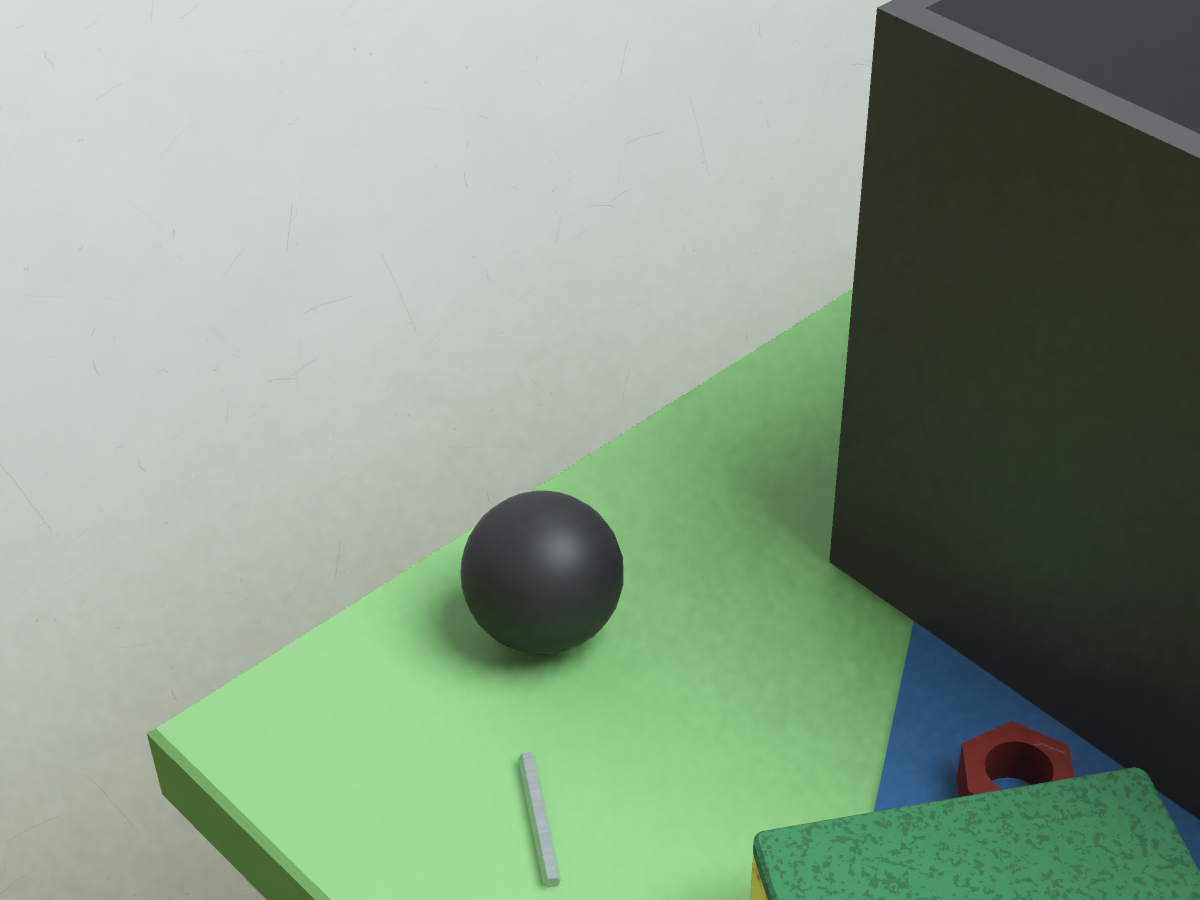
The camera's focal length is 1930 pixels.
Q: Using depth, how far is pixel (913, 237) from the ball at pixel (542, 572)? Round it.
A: 12 centimetres
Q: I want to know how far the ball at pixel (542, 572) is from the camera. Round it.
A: 49 centimetres
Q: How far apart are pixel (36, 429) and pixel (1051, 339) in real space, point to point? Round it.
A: 50 centimetres
